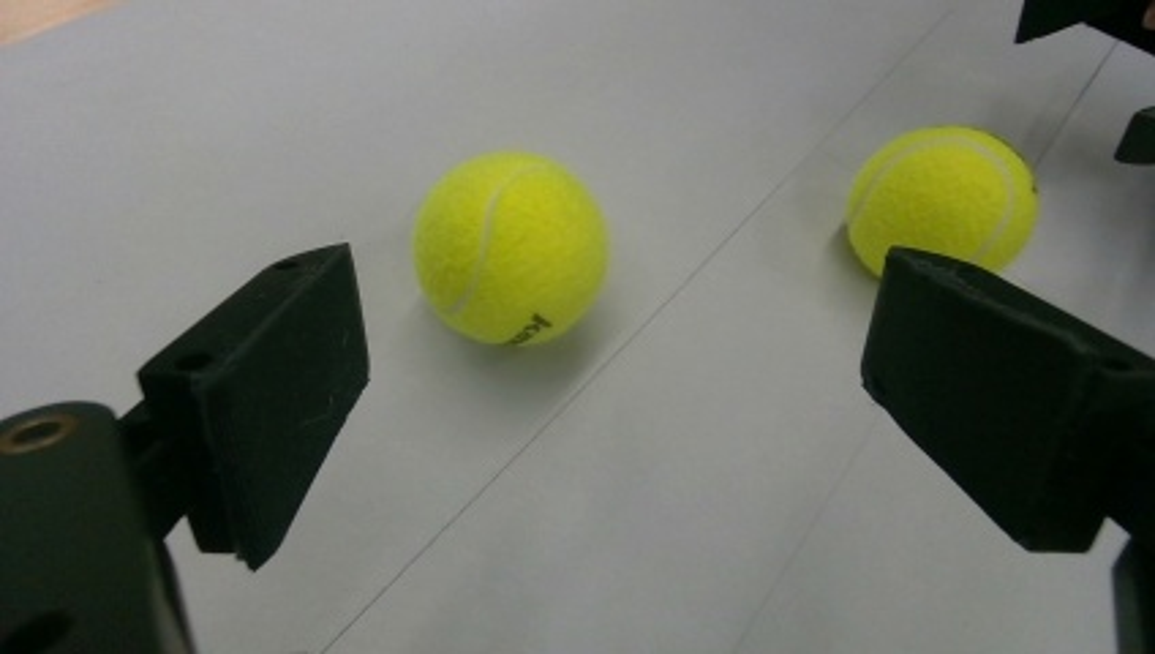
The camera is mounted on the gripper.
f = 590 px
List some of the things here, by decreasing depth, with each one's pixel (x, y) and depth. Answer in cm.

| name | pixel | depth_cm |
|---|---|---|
| yellow tennis ball | [957, 192] | 21.5 |
| yellow tennis ball | [508, 246] | 17.5 |

